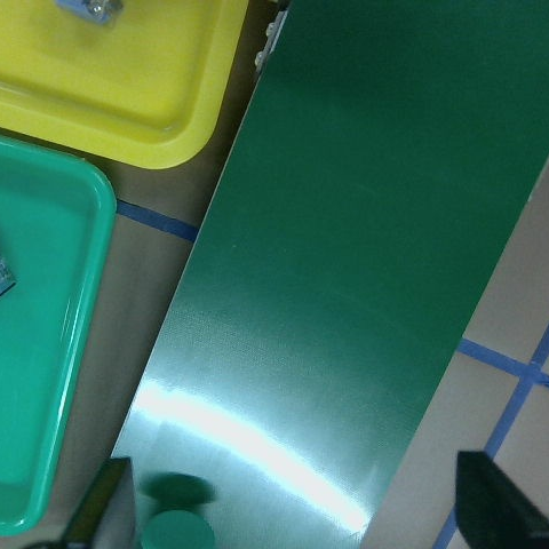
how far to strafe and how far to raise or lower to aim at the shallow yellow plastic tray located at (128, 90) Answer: 87 mm to the left, 150 mm up.
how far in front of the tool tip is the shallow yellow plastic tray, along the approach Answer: 180 mm.
